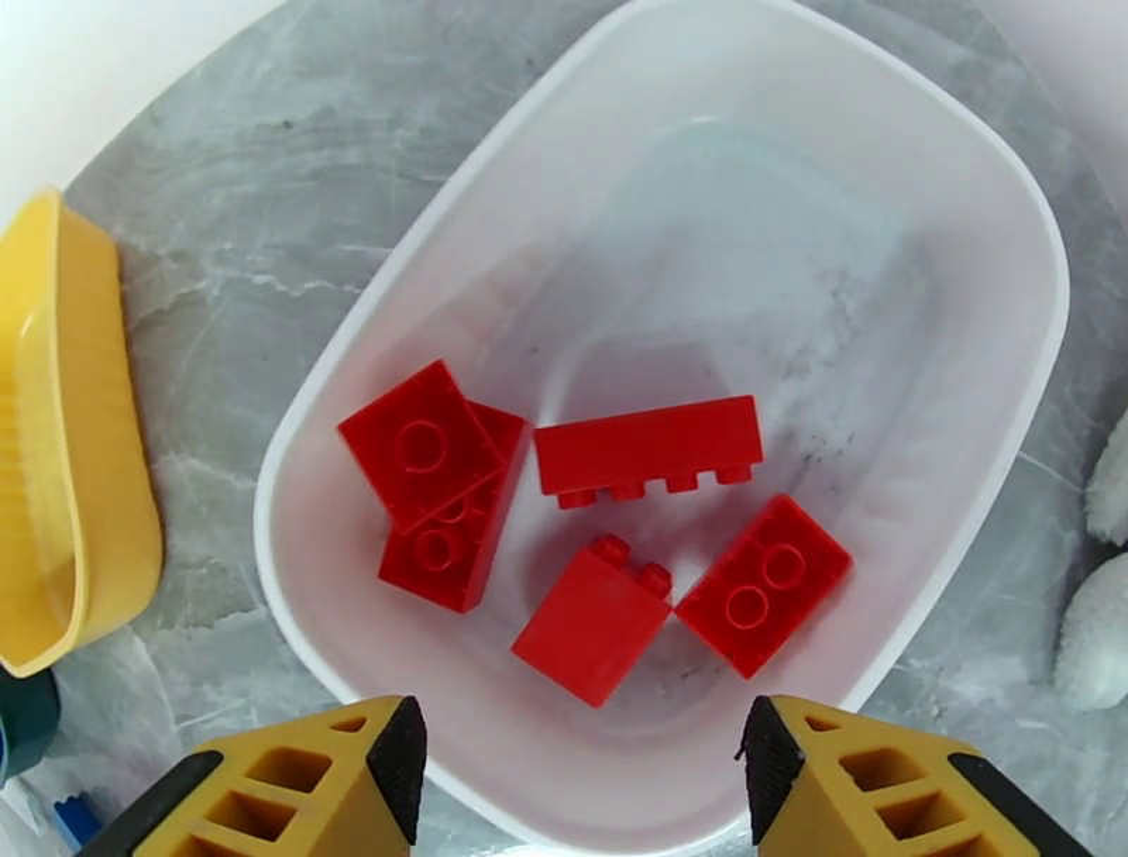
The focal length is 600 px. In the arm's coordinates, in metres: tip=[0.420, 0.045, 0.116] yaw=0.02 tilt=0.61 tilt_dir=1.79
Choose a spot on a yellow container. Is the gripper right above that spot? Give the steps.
Yellow container: pixel (79, 525)
Spot straight below the gripper: (623, 636)
Error right in the image ≈ -0.198 m
Error up in the image ≈ 0.024 m
Image right, in the arm's axes = (cos(yaw), sin(yaw)) = (cos(0.02), sin(0.02)) = (1.000, 0.020)
Image up, in the arm's axes = (-sin(yaw), cos(yaw)) = (-0.020, 1.000)
Move = error right × image right + error up × image up = -0.198 × (1.000, 0.020) + 0.024 × (-0.020, 1.000) = (-0.198, 0.020) m
Target = tip + move = (0.420, 0.045) + (-0.198, 0.020) = (0.222, 0.065) m
Length of the move = √((-0.198)² + 0.020²) = 0.199 m
Lined up (within 0.02 m)? 0.199 ≥ 0.02, so no
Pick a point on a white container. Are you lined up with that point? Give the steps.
White container: pixel (731, 200)
Spot straight below the gripper: (623, 636)
Error right in the image ≈ 0.041 m
Error up in the image ≈ 0.143 m
Image right, in the arm's axes = (cos(yaw), sin(yaw)) = (cos(0.02), sin(0.02)) = (1.000, 0.020)
Image up, in the arm's axes = (-sin(yaw), cos(yaw)) = (-0.020, 1.000)
Move = error right × image right + error up × image up = 0.041 × (1.000, 0.020) + 0.143 × (-0.020, 1.000) = (0.038, 0.144) m
Target = tip + move = (0.420, 0.045) + (0.038, 0.144) = (0.458, 0.189) m
Length of the move = √(0.038² + 0.144²) = 0.149 m
Lined up (within 0.02 m)? 0.149 ≥ 0.02, so no
